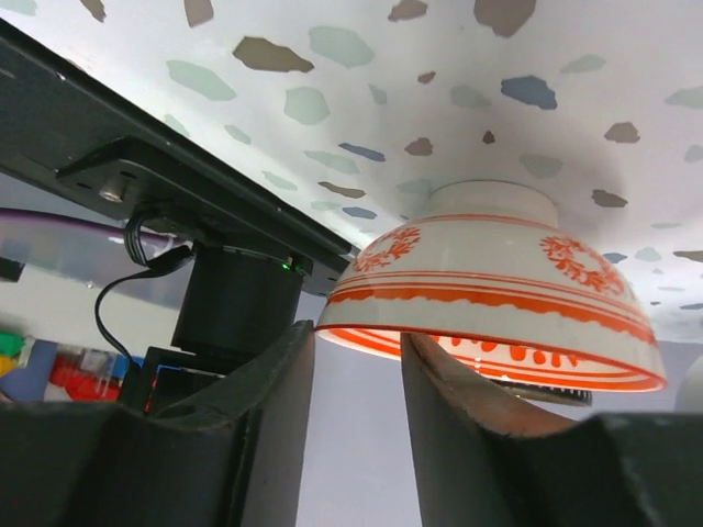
(1) The spot at pixel (68, 158) closer than 3 inches to the lens?
Solution: nope
(2) Say the depth of the spot at pixel (199, 309). Tell me briefly.
Solution: Somewhere near 8.4 inches.
(3) Quick one: the spot at pixel (584, 237) or the spot at pixel (442, 73), which is farther out from the camera? Tell me briefly.
Solution: That's the spot at pixel (584, 237).
(4) Which is the closer of the two, the spot at pixel (612, 60) or the spot at pixel (339, 160)? Tell me briefly.
Solution: The spot at pixel (612, 60), by the look of it.
(5) What's the depth to the spot at pixel (667, 109)? Tell me briefly.
Solution: Approximately 4.0 inches.
(6) Between the spot at pixel (442, 73) and the spot at pixel (667, 109), how far is it? Tell me briefly.
Solution: I get 2.1 inches.
